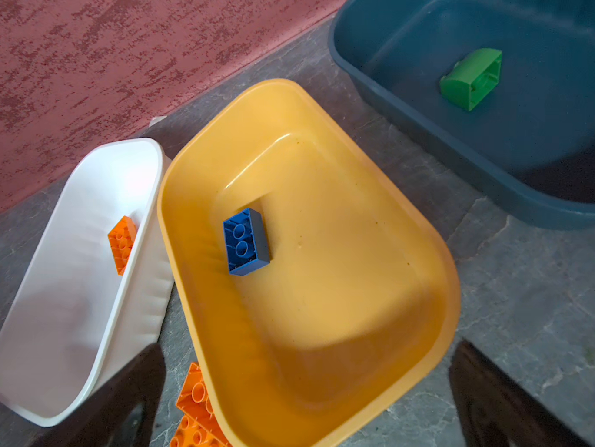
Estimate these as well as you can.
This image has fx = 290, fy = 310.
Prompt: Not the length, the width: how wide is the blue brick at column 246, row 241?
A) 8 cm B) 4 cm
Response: B

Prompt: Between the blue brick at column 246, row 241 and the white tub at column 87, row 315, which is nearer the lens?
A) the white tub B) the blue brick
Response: B

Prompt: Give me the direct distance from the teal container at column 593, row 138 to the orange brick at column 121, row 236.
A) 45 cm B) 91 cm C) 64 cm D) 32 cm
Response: A

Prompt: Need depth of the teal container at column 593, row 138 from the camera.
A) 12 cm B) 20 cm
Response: B

